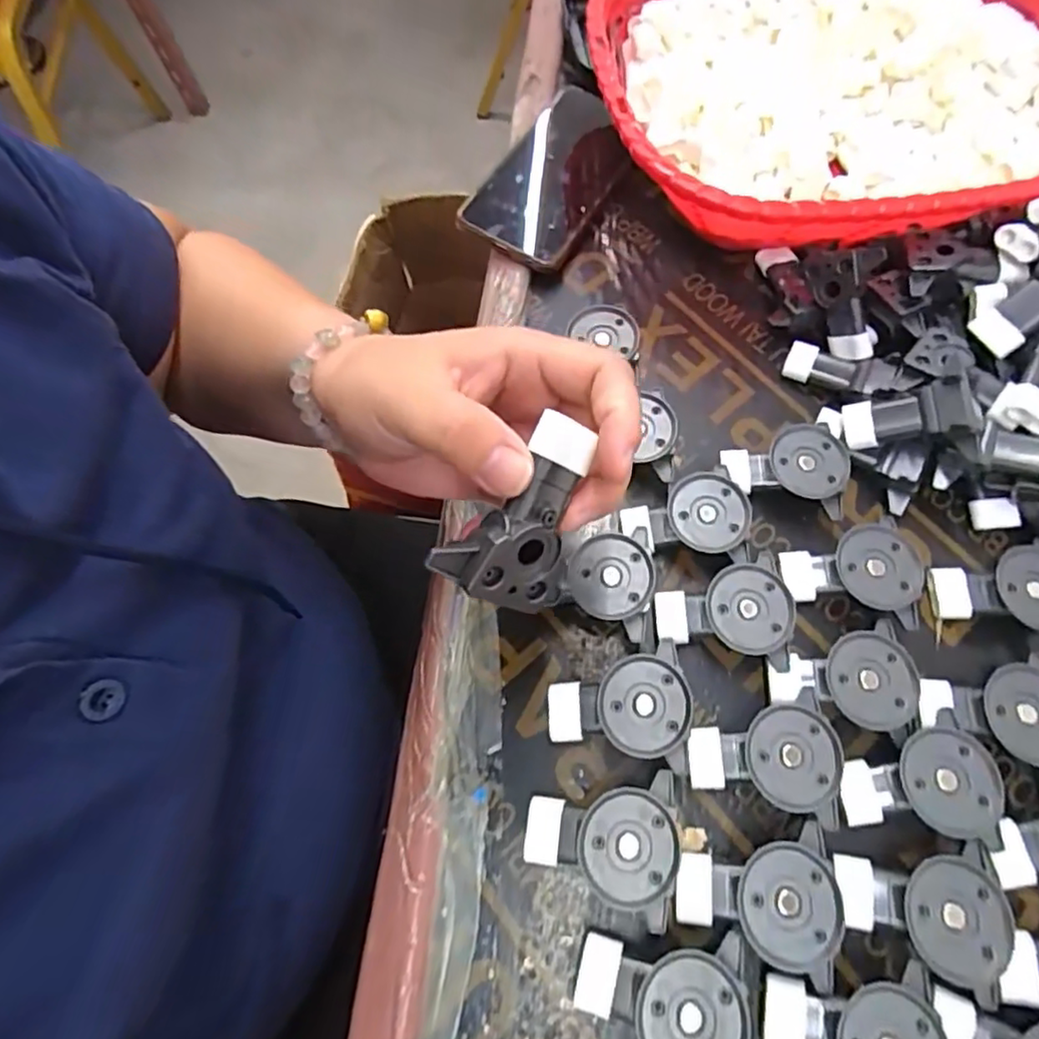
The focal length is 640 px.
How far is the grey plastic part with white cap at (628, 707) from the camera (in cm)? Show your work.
Endpoints: (547, 707), (692, 707)
Real size ≈ 7.0 cm
Size in pixels = 692 − 547 = 145 px
Depth = focal length × real size / size in pixels = 640 × 7.0 / 145 = 30.9 cm
